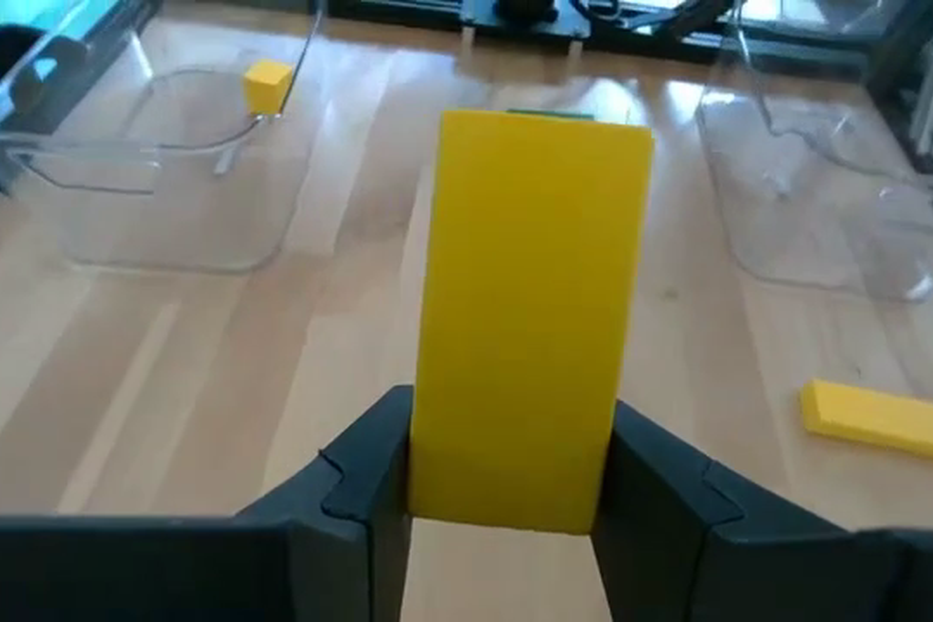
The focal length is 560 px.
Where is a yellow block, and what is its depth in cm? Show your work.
Pixel: (541, 175)
Opposite edges: (506, 525), (548, 118)
Apparent size = sqrt((548 - 506)**2 + (525 - 118)**2) = 409 px
True size ~ 6.1 cm
Depth = focal length * true size / apparent size = 560 * 6.1 / 409 = 8.4 cm
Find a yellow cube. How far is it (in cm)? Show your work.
Pixel: (268, 75)
Opposite edges: (268, 61), (268, 113)
Apparent size = 113 - 61 = 52 px
True size ~ 4.2 cm
Depth = focal length * true size / apparent size = 560 * 4.2 / 52 = 45.2 cm
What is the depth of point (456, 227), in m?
0.080
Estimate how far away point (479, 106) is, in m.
0.501
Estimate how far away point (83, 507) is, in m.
0.276
